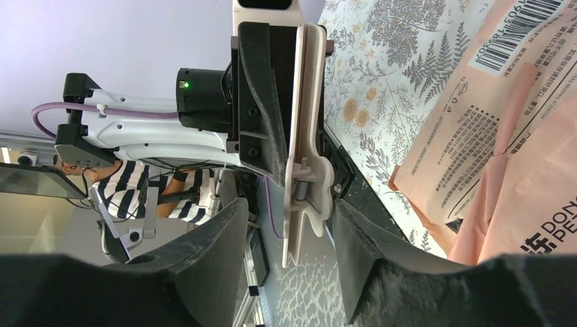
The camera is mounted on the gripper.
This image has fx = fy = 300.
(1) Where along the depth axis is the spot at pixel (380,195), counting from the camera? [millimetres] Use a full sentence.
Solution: From the lens, the spot at pixel (380,195) is about 402 millimeters away.
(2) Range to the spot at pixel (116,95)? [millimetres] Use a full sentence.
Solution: The range from the camera to the spot at pixel (116,95) is 362 millimeters.
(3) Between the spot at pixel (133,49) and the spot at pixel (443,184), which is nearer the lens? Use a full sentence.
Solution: Of the spot at pixel (443,184) and the spot at pixel (133,49), the camera is closer to the spot at pixel (443,184).
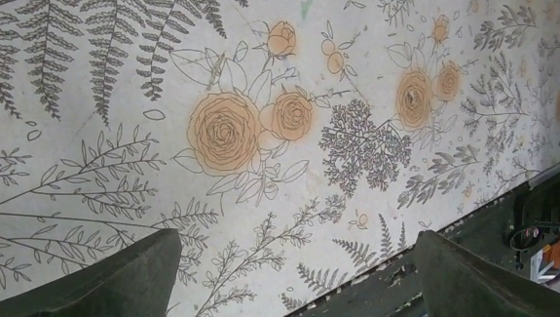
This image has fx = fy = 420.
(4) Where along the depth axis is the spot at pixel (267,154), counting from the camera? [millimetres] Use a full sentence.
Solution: From the lens, the spot at pixel (267,154) is about 222 millimeters away.
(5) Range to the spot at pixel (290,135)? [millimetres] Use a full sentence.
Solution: The range from the camera to the spot at pixel (290,135) is 230 millimeters.
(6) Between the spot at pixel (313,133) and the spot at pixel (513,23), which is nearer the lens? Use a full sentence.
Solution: Of the spot at pixel (513,23) and the spot at pixel (313,133), the camera is closer to the spot at pixel (313,133).
